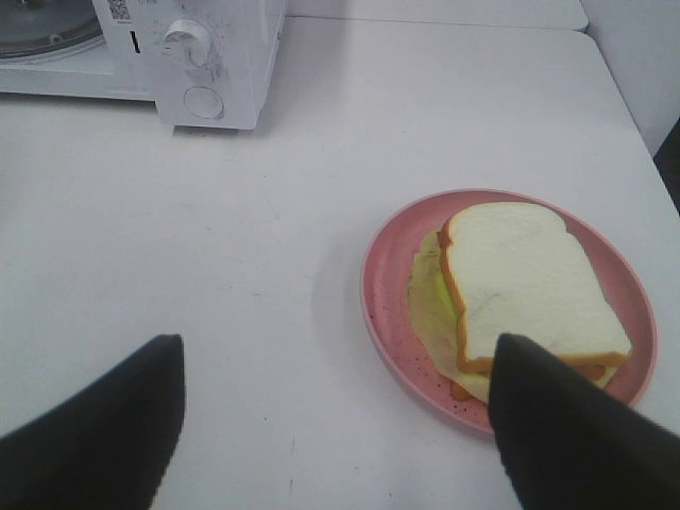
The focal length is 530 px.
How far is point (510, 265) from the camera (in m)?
0.372
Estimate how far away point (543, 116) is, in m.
0.571
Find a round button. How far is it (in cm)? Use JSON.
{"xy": [204, 103], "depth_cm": 49.4}
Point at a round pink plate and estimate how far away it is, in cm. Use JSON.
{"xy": [386, 271], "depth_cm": 42.1}
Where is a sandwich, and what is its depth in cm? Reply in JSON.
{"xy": [504, 268], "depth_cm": 37.1}
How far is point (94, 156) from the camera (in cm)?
51.1
